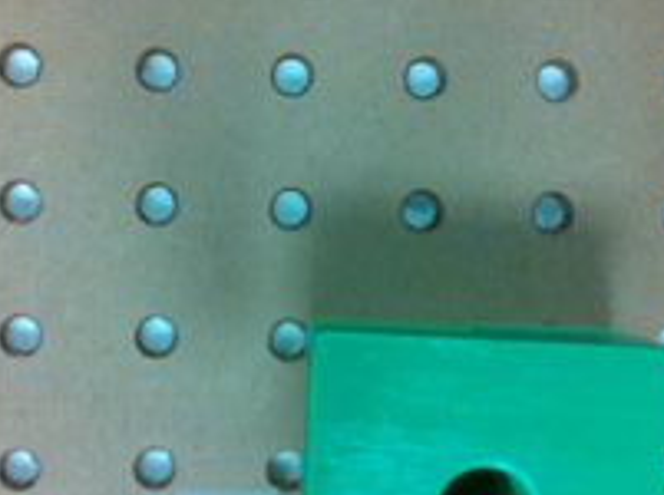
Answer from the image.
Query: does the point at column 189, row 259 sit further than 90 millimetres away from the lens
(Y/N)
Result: Y
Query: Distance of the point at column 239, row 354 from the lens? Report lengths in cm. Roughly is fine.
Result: I'd say 19 centimetres.
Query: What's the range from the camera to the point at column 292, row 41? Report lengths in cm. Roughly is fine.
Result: About 19 centimetres.
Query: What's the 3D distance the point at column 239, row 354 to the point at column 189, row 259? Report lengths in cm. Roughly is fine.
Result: It comes to 2 centimetres.
